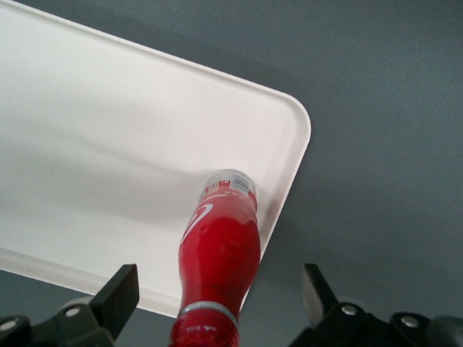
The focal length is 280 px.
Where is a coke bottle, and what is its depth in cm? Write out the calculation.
Location: (221, 246)
Edges: (179, 256), (258, 264)
Apparent span = sqrt((258 - 179)^2 + (264 - 256)^2) = 79 px
True span: about 4.5 cm
Depth = focal length * true span / apparent span = 280 * 4.5 / 79 = 15.9 cm
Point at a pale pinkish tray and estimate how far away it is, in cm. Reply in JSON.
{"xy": [108, 144], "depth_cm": 26.8}
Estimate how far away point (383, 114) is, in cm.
26.0
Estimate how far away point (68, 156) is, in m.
0.271
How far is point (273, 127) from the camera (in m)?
0.262
